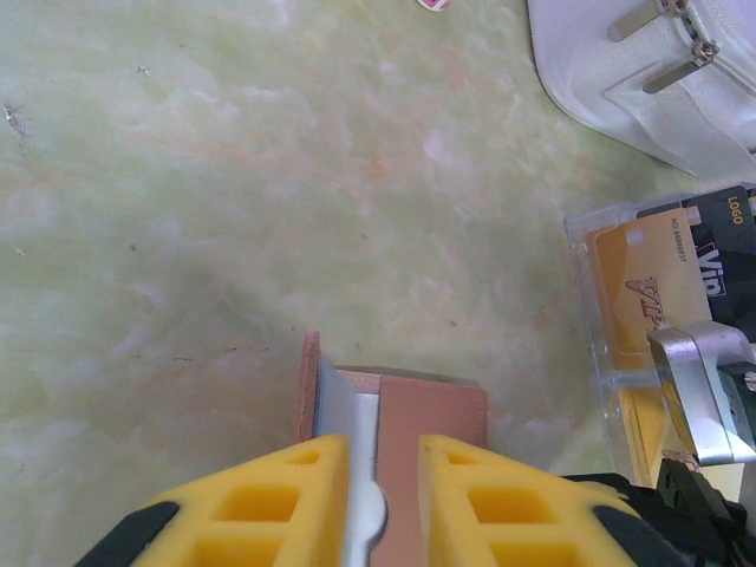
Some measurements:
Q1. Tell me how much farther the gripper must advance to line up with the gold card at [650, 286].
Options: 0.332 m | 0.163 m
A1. 0.163 m

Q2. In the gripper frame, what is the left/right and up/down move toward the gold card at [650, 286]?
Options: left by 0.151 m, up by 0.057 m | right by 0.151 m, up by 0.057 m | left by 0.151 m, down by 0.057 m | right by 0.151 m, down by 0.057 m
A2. right by 0.151 m, down by 0.057 m

